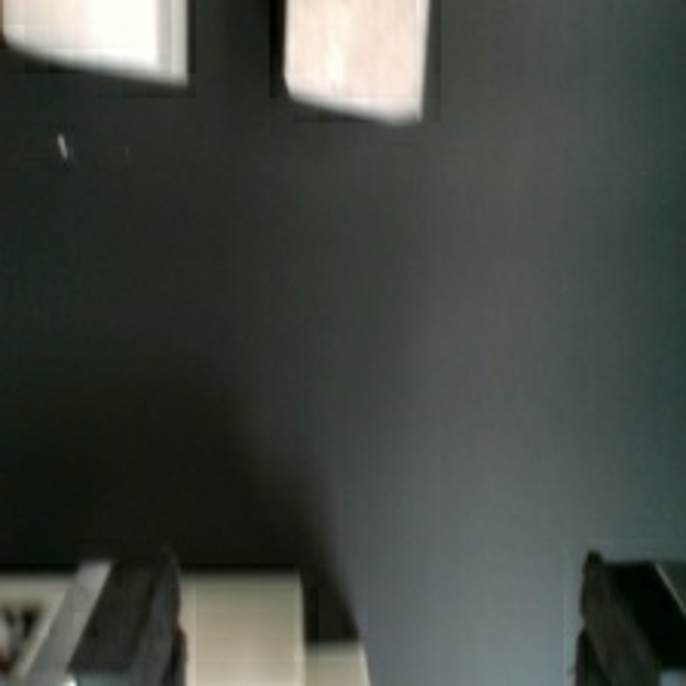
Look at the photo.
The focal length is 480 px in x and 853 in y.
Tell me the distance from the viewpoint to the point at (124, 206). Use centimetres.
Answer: The point at (124, 206) sits about 13.4 centimetres away.
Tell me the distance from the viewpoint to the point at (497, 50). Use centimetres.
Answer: The point at (497, 50) sits about 14.0 centimetres away.
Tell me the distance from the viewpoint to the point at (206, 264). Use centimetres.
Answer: The point at (206, 264) sits about 13.9 centimetres away.
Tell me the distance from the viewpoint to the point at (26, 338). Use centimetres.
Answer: The point at (26, 338) sits about 13.6 centimetres away.
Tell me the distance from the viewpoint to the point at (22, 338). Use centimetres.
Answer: The point at (22, 338) sits about 13.6 centimetres away.
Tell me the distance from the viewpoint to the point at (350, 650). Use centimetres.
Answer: The point at (350, 650) sits about 15.8 centimetres away.
